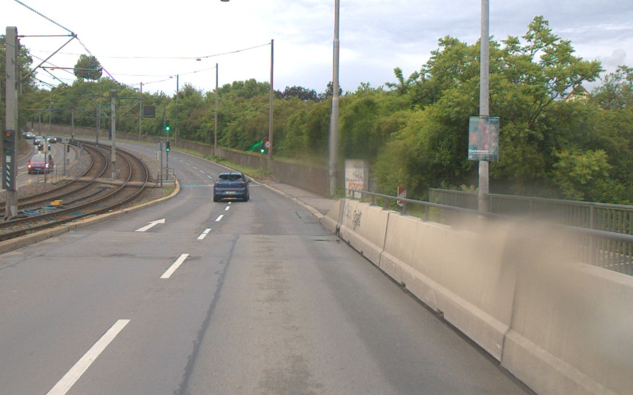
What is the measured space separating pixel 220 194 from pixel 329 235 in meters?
18.9

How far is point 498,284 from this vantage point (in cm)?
652

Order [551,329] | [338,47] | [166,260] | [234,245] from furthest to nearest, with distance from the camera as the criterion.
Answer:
1. [338,47]
2. [234,245]
3. [166,260]
4. [551,329]

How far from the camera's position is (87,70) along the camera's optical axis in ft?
82.3

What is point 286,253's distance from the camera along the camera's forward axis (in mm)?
13568

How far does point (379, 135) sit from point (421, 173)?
1429 centimetres

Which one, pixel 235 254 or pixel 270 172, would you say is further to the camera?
pixel 270 172

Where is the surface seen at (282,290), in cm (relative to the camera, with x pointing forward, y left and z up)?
(935, 44, -117)

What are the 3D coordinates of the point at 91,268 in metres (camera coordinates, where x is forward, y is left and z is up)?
(11.21, 3.58, -1.08)

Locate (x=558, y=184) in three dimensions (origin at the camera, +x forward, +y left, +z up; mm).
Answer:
(24096, -8078, 404)

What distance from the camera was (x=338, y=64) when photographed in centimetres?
3779

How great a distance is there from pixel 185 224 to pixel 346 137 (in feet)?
70.7

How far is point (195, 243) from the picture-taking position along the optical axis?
1527cm

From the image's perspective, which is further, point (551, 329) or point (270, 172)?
point (270, 172)

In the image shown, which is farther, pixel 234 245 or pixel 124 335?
pixel 234 245

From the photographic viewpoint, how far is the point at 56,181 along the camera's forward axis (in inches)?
2038

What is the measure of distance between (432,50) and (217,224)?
8.76 m

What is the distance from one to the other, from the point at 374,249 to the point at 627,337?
8.69 m

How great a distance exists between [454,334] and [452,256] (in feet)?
3.75

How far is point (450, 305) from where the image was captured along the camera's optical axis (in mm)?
7742

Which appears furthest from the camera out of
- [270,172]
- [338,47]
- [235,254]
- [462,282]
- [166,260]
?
[270,172]

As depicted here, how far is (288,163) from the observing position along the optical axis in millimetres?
57222

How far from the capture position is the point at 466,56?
22.6 metres
